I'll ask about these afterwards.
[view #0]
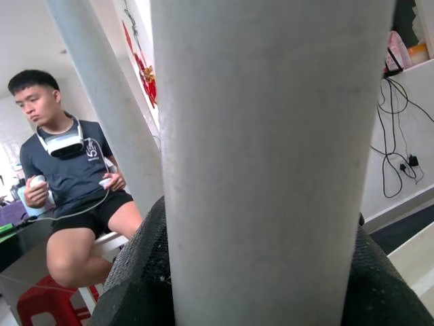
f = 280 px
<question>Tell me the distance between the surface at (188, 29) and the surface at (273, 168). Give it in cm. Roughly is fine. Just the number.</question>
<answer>3</answer>
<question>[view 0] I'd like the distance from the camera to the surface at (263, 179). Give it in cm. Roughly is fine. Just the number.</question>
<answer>6</answer>
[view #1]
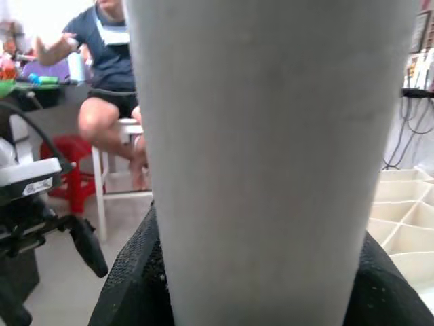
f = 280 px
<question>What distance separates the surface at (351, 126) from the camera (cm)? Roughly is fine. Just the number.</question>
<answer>5</answer>
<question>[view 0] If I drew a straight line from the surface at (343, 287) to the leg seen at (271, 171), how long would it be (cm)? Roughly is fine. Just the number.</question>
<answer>3</answer>
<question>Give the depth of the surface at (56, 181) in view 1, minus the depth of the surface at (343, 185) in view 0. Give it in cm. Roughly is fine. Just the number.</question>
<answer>22</answer>
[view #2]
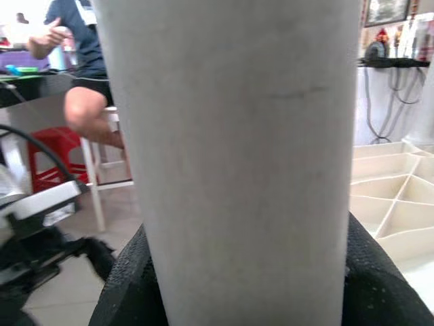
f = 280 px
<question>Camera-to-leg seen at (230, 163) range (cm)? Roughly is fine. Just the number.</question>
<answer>5</answer>
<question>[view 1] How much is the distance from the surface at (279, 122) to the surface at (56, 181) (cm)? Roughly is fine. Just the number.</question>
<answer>29</answer>
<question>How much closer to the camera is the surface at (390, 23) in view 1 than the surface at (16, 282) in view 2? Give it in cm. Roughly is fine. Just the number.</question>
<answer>19</answer>
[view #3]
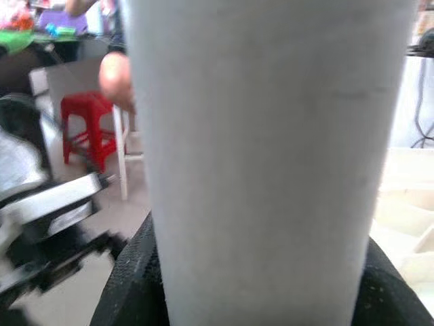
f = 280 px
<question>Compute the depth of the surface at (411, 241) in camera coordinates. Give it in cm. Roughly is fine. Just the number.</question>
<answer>29</answer>
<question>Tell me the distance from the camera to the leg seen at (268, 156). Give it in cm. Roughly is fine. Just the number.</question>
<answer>5</answer>
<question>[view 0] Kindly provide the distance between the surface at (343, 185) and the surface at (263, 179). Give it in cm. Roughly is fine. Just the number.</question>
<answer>2</answer>
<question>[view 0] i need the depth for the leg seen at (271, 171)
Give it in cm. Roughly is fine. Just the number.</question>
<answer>6</answer>
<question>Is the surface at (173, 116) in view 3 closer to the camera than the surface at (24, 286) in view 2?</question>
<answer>Yes</answer>
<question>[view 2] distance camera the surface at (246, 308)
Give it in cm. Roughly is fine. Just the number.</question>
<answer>6</answer>
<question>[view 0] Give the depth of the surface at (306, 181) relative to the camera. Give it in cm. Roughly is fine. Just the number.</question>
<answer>6</answer>
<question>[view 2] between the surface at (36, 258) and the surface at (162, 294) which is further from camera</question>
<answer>surface at (36, 258)</answer>
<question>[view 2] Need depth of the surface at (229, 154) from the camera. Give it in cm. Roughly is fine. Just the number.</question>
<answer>5</answer>
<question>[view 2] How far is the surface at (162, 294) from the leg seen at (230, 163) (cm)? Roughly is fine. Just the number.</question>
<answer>3</answer>
